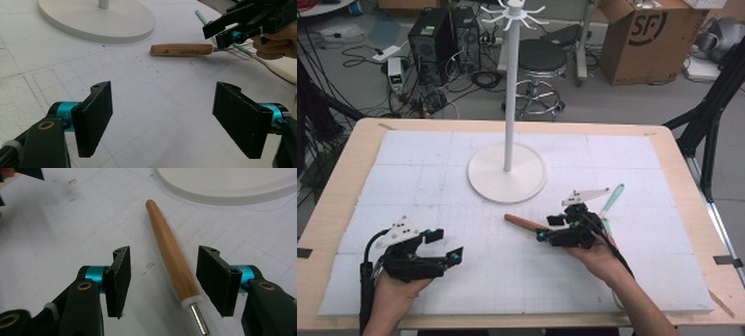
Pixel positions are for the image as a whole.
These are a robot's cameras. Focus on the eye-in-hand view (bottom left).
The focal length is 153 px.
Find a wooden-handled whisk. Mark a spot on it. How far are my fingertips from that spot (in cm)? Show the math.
Where the fingertips would meet: pixel (160, 260), depth ≈ 11.2 cm
Wooden-handled whisk: pixel (171, 255), depth ≈ 12.7 cm
Ahead = object depth − fingertip depth = 12.7 − 11.2 = 1.5 cm
Right of the fingertips ≈ 1.0 cm
Down from the fingertips ≈ -0.4 cm
Distance = √(ahead² + right² + down²) = √(1.5² + 1.0² + (-0.4)²) = 1.8 cm
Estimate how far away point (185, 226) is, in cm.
16.5
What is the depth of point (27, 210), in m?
0.275
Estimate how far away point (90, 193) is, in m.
0.246
